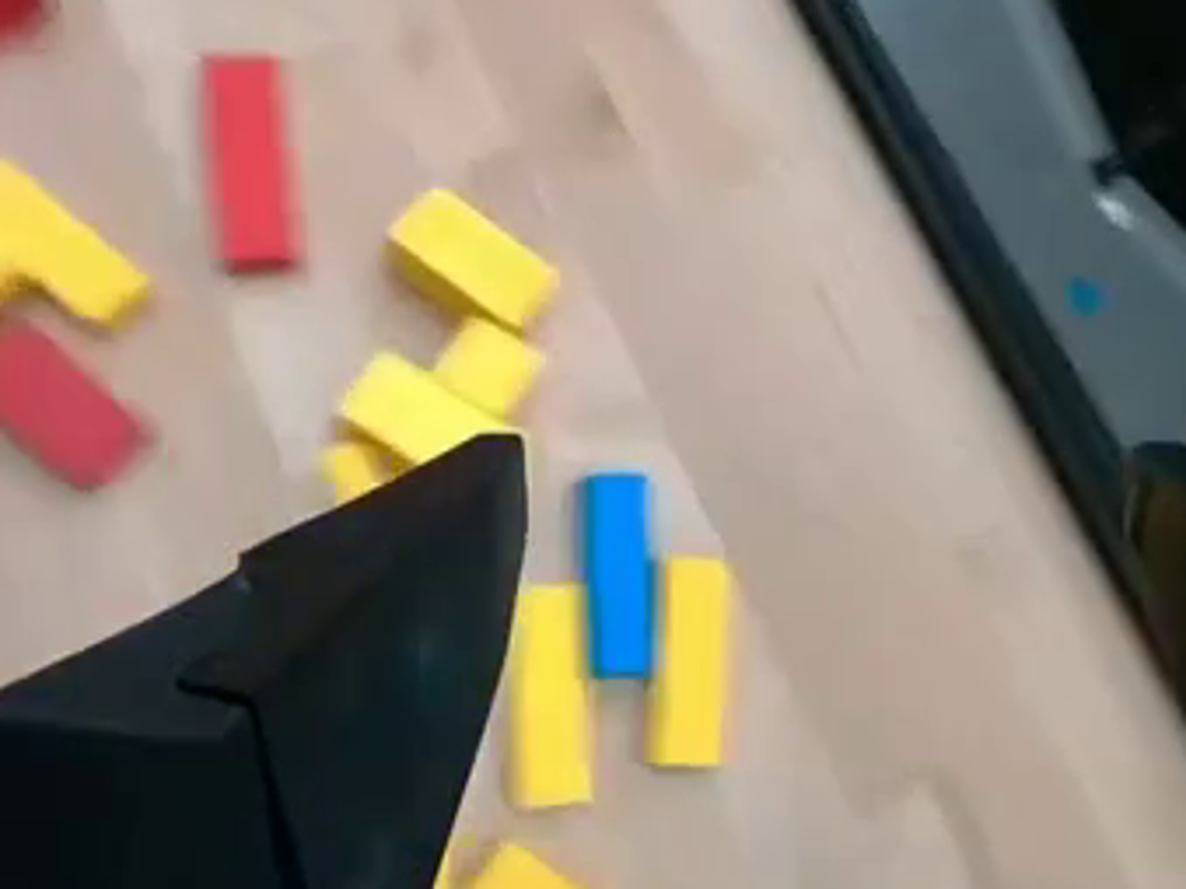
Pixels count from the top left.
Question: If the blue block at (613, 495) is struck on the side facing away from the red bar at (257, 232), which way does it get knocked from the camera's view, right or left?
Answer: left

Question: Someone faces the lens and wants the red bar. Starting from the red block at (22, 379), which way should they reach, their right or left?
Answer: left

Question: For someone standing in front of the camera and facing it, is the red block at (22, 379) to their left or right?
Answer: right

